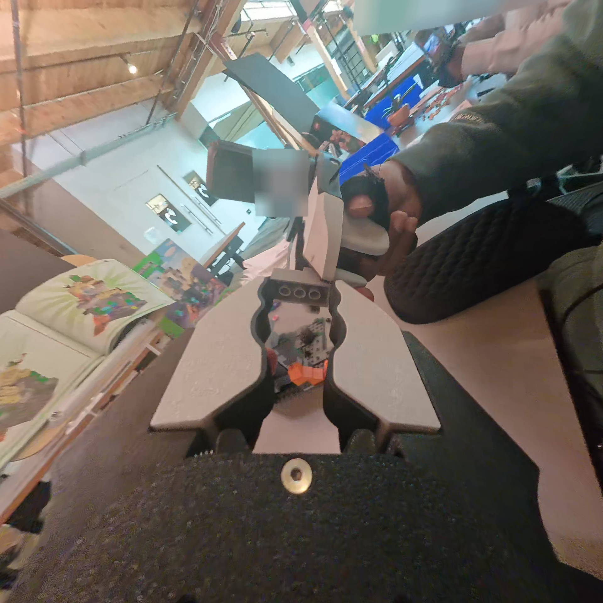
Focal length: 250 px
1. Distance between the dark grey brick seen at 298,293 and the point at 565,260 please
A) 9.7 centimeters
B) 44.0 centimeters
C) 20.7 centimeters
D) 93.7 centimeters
C
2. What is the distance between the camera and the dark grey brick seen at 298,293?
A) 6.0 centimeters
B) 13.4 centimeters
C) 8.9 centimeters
B
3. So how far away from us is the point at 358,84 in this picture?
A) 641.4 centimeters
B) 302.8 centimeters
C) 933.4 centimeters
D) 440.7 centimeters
D
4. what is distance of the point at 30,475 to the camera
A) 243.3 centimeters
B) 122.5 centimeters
B
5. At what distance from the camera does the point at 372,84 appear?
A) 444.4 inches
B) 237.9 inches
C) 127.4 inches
C
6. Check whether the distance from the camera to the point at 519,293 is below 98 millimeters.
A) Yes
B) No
B
